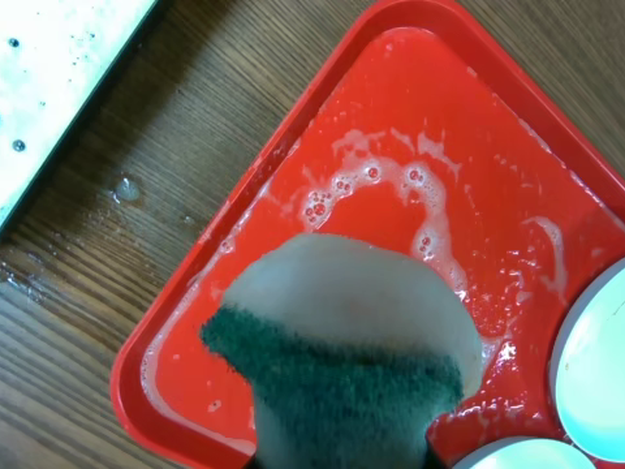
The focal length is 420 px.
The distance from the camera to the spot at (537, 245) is 10.8 inches.
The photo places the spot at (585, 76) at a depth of 10.2 inches.
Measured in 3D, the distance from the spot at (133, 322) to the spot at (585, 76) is 12.5 inches.
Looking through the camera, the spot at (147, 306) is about 9.5 inches away.
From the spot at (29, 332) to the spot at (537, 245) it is 12.1 inches.
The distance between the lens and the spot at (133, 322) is 9.5 inches.
